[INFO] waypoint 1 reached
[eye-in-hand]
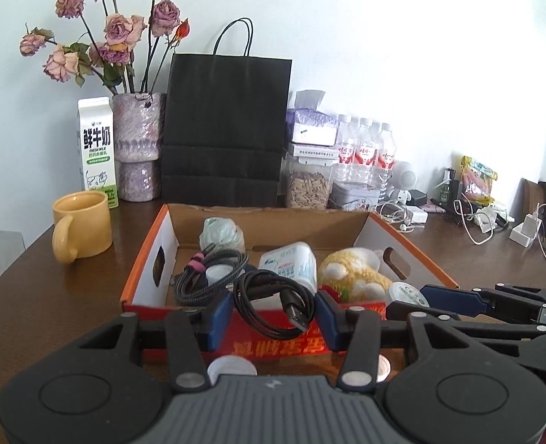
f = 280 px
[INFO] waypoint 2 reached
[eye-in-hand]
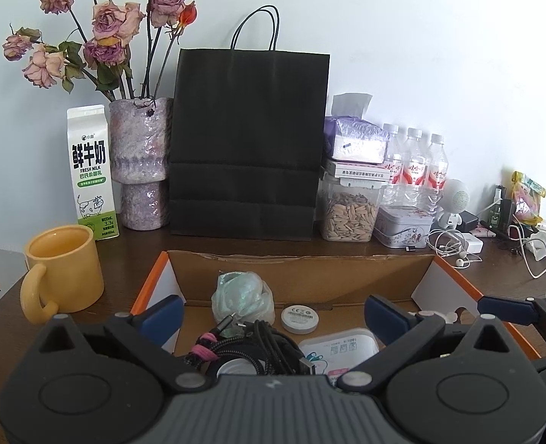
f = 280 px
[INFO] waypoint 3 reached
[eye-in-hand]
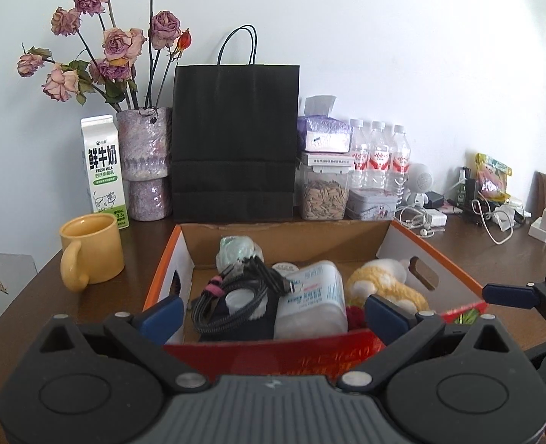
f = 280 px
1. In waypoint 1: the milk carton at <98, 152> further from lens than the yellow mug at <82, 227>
yes
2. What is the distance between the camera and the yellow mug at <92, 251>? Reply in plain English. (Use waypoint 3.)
Depth: 12.9 in.
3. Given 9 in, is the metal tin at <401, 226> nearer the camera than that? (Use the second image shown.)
no
